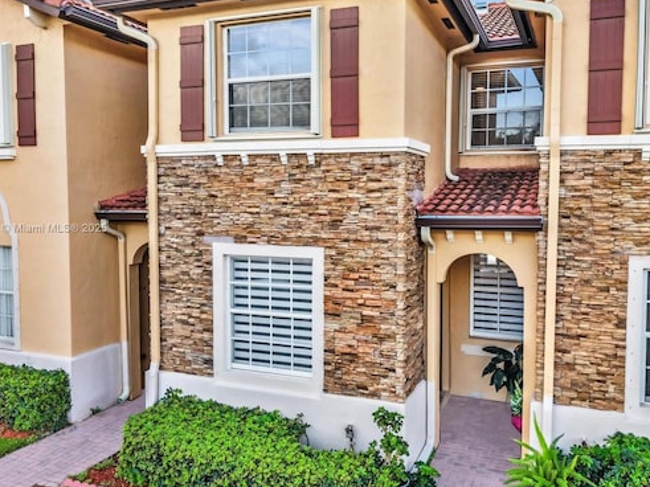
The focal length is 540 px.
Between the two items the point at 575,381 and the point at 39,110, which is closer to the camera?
the point at 575,381

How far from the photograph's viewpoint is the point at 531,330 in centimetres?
810

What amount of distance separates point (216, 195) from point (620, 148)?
20.3 feet

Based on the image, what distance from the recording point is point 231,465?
7502 mm

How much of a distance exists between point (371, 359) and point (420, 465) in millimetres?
1737

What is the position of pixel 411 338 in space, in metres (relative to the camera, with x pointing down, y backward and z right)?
(1.48, -8.50, 1.36)

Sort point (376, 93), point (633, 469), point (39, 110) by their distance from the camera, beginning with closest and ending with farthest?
1. point (633, 469)
2. point (376, 93)
3. point (39, 110)

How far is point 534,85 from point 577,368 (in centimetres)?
572

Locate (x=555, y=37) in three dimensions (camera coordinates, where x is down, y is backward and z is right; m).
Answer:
(-2.84, -7.24, 3.18)

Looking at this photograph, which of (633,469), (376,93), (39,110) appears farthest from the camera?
(39,110)

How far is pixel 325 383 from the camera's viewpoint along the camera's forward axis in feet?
28.3

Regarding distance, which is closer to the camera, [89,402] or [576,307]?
[576,307]

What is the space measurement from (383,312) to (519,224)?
7.87 ft

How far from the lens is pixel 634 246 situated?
7148 mm

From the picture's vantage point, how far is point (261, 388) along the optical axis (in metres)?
9.12

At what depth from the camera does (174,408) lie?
30.1 ft

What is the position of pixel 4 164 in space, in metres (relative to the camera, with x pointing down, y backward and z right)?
(-1.54, -11.00, -6.21)

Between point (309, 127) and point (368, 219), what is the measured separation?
5.86ft

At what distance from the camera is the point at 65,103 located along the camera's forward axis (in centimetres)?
1030

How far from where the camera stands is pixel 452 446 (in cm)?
940

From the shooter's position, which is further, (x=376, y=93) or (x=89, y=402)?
(x=89, y=402)

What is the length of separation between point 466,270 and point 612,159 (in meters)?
4.53

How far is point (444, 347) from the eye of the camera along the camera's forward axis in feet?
37.7
